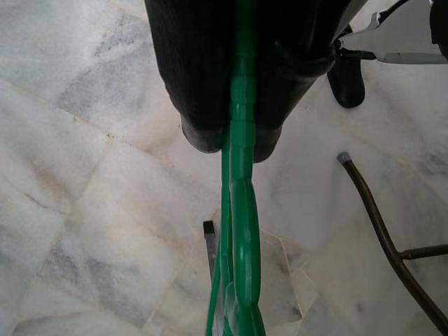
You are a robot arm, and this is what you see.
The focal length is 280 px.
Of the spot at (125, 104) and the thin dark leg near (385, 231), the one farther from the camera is the spot at (125, 104).
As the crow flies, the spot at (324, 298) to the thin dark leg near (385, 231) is 23.4 centimeters.
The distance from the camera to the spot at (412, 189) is 64.2 centimeters.
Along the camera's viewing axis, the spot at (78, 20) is 57.5 centimeters out.
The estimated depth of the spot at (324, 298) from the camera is 64.6 centimeters.
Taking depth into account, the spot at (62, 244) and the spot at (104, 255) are 9.3 centimeters apart.
